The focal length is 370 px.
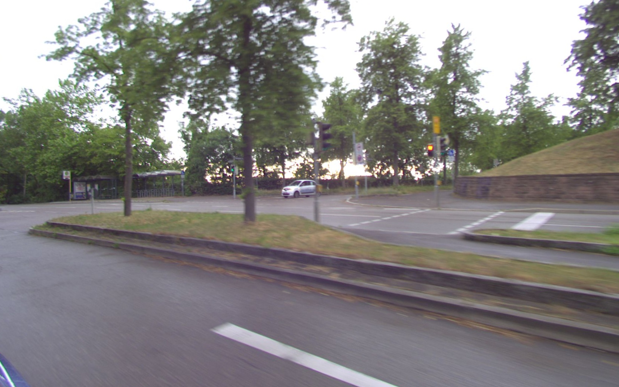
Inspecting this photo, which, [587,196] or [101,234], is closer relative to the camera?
[101,234]

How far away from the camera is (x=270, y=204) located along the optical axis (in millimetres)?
28378

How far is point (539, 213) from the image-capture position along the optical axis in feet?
45.5

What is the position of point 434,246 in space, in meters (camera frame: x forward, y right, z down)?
(7.80, 2.57, 1.04)

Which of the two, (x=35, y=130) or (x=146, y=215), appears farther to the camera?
(x=35, y=130)

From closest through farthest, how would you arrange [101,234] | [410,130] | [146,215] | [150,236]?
[150,236] → [101,234] → [146,215] → [410,130]

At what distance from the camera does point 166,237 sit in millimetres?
9150

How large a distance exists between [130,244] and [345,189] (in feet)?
111

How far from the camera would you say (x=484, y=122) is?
104ft

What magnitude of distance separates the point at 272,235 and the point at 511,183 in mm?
14255

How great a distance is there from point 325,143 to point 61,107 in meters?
47.4

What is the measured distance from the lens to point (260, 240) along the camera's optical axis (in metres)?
8.04

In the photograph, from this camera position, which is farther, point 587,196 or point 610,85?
point 610,85

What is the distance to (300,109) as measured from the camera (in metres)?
8.15

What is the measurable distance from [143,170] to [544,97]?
43487 millimetres

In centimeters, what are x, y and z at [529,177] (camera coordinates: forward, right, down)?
(1760, 1014, -71)

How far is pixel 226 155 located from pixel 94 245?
30101 mm

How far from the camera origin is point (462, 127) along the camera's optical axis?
104 ft

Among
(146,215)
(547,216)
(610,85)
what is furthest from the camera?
(610,85)

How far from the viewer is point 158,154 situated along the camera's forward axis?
44488 millimetres

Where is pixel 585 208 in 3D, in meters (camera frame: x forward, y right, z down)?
(14.35, 10.30, 0.53)

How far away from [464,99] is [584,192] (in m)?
18.0

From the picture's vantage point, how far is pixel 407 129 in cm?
2941
